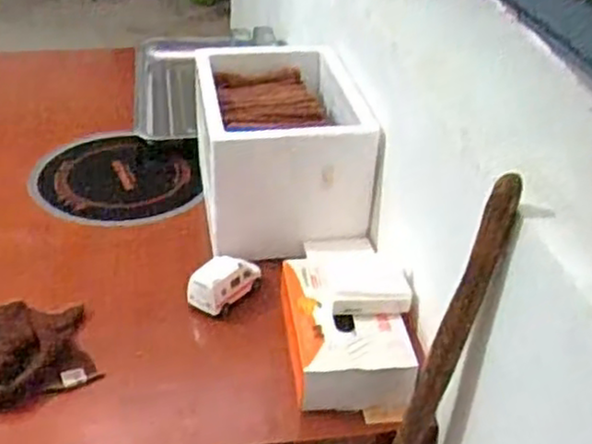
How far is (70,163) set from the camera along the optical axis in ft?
4.18

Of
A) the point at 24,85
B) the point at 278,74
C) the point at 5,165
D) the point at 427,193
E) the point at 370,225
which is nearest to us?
the point at 427,193

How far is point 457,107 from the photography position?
0.78 metres

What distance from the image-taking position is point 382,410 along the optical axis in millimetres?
836

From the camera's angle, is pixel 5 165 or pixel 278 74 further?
pixel 5 165

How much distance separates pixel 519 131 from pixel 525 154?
0.04 metres

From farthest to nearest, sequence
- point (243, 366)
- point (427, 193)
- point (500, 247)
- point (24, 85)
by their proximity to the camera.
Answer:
point (24, 85)
point (243, 366)
point (427, 193)
point (500, 247)

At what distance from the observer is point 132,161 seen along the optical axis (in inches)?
50.13

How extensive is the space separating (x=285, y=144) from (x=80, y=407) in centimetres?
40.8

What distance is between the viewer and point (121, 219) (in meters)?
1.16

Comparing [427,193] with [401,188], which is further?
[401,188]

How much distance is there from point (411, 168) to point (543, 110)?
0.16 m

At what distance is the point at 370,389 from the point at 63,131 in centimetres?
94.8

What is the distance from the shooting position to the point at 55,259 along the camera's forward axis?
41.29 inches

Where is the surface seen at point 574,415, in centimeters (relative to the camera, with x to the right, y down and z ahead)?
(20.5, 14.3, 54.7)

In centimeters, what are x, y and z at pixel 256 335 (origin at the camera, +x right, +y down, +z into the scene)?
(-5.2, 14.9, 95.7)

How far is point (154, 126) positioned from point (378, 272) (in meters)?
0.62

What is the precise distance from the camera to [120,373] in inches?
35.52

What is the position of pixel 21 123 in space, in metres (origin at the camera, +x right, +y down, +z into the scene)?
(-0.554, -0.198, 1.457)

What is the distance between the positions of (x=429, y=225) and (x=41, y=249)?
0.57 m

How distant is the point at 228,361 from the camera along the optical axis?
92.1 cm

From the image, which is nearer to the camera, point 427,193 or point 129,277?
point 427,193

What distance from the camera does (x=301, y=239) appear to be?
103.6cm
